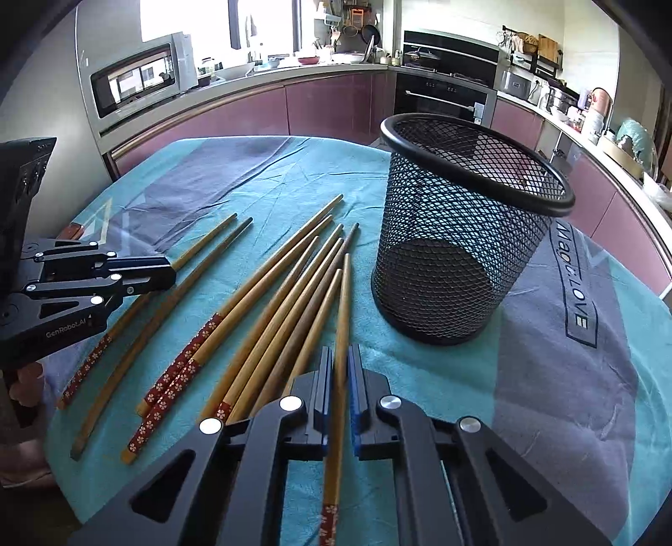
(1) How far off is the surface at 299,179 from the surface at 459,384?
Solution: 20.3 centimetres
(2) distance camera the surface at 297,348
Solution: 11.7 centimetres
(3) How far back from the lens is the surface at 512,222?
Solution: 6.4 centimetres
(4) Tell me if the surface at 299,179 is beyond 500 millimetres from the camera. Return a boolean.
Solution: false
